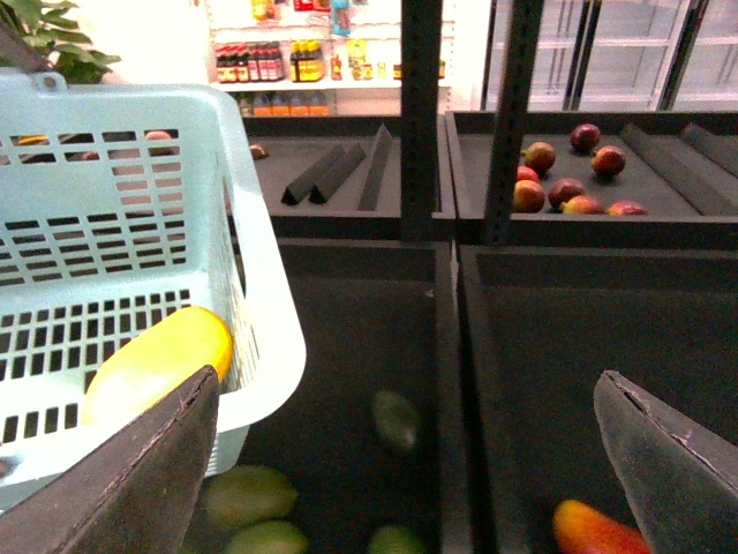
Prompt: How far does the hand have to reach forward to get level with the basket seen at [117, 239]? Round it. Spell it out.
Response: Twenty-nine centimetres

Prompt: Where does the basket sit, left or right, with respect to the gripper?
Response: Left

